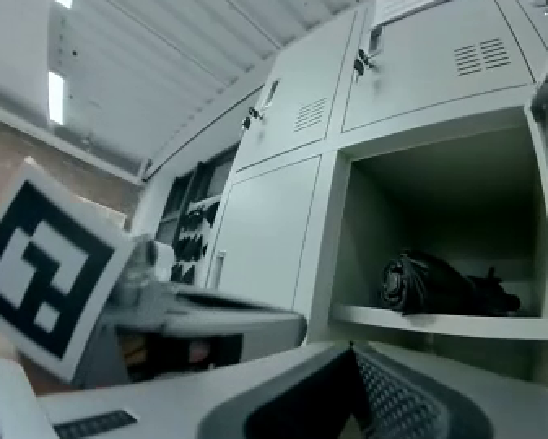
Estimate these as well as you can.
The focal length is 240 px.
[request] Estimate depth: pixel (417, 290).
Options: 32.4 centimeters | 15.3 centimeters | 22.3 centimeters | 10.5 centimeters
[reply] 22.3 centimeters
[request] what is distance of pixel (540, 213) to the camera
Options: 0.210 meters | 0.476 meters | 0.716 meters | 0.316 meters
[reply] 0.210 meters
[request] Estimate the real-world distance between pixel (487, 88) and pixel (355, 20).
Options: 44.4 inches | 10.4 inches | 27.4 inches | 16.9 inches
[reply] 16.9 inches
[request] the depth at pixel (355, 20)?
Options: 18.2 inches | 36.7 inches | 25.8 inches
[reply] 18.2 inches
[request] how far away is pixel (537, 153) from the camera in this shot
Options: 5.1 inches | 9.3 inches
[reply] 5.1 inches
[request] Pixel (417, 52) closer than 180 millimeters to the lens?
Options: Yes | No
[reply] No
